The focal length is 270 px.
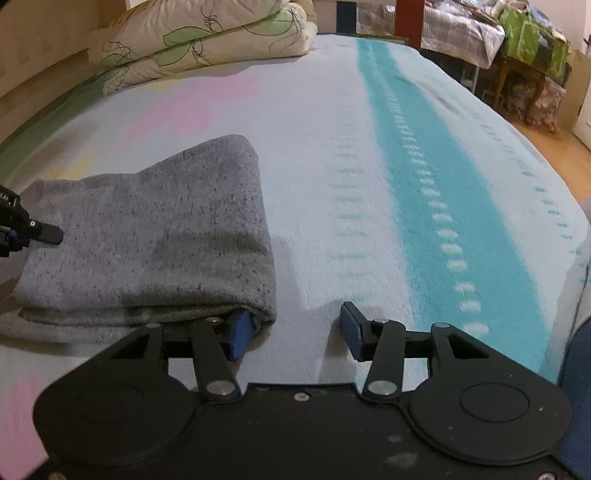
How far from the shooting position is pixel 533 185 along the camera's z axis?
9.70 inches

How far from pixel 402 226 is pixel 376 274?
5.3 cm

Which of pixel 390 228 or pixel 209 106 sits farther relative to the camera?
pixel 209 106

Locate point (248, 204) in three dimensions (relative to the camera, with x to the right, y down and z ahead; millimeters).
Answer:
(-36, -26, 176)

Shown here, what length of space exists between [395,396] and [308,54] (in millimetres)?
794

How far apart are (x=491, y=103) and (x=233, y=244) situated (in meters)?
1.895

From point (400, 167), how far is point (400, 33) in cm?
95.3

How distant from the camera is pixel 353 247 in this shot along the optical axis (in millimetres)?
195

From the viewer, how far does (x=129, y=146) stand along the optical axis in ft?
1.063

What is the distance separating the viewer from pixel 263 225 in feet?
0.555

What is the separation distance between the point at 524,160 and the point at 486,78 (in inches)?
60.56

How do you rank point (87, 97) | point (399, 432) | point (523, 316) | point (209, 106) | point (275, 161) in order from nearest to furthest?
point (399, 432) → point (523, 316) → point (275, 161) → point (209, 106) → point (87, 97)

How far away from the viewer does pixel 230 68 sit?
21.66 inches

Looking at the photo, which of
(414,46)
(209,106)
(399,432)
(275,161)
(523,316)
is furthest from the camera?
(414,46)

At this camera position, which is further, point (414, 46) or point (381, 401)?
point (414, 46)

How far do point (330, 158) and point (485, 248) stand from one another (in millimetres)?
170

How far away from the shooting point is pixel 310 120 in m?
0.329

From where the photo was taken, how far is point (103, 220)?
0.181 m

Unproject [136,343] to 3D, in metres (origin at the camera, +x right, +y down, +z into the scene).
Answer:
(-0.053, 0.031, 0.073)

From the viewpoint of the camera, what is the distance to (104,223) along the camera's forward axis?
179mm

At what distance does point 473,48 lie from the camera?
3.121 feet

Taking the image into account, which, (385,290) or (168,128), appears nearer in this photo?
(385,290)

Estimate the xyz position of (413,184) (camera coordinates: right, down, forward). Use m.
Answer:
(0.104, -0.058, 0.242)
